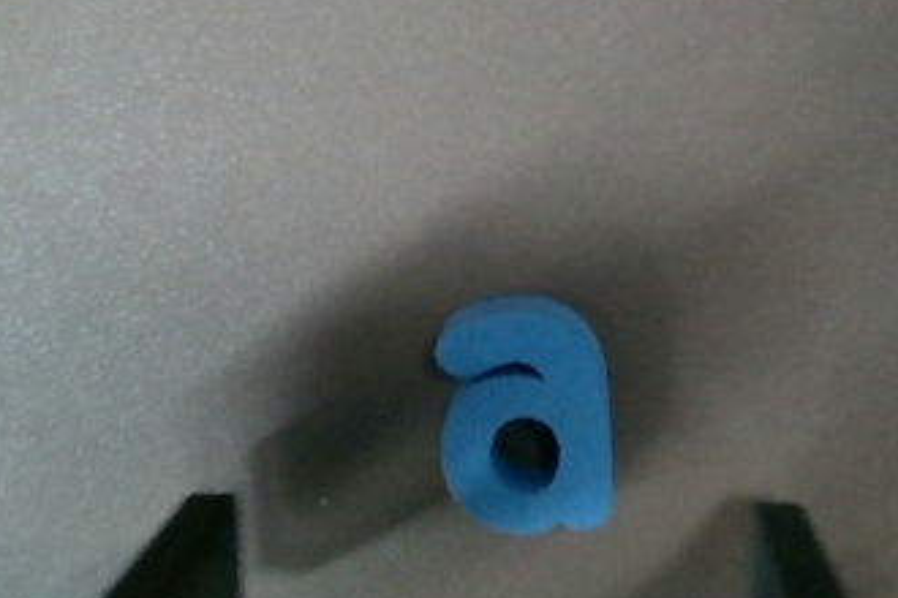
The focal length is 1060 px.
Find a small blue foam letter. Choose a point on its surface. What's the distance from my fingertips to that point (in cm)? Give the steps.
Where the fingertips would meet: pixel (494, 567), depth ≈ 16.4 cm
Small blue foam letter: pixel (531, 417), depth ≈ 15.2 cm
Ahead = object depth - fingertip depth = 15.2 - 16.4 = -1.2 cm
Right of the fingertips ≈ 0.6 cm
Down from the fingertips ≈ -2.6 cm
Total distance = √(ahead² + right² + down²) = √((-1.2)² + 0.6² + (-2.6)²) = 2.9 cm
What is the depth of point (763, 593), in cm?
14.4
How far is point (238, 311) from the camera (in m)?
0.151
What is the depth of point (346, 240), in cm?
14.9
